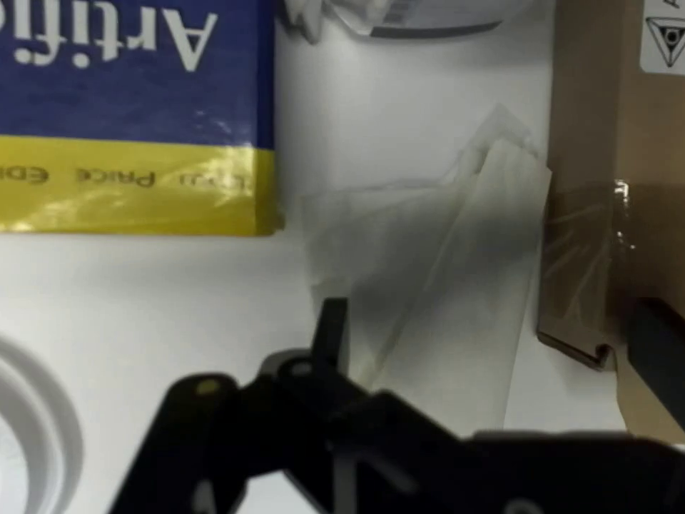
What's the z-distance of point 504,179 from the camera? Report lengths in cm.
About 19.3 centimetres
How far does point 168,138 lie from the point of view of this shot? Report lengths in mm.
About 139 millimetres
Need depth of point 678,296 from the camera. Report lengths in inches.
About 6.2 inches
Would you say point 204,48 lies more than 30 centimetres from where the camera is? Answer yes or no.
No
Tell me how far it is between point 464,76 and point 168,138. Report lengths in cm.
About 10.9 centimetres
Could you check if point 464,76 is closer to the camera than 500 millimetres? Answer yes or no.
Yes
